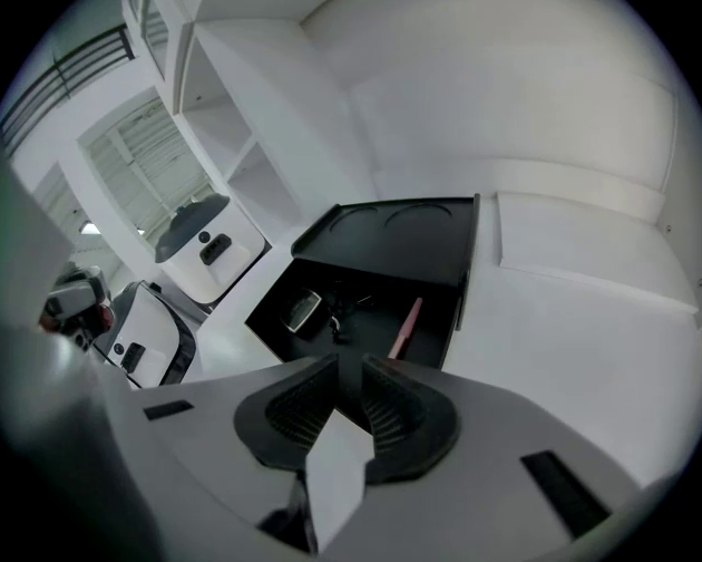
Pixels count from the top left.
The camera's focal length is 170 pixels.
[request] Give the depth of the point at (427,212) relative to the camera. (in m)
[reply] 0.191 meters
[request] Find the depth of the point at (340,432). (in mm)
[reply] 135 millimeters
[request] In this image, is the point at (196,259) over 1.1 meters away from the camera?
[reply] no
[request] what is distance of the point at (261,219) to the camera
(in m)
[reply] 0.457 meters
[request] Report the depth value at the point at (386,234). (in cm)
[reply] 19.6 centimeters
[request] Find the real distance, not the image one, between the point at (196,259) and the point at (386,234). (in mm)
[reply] 844 millimeters
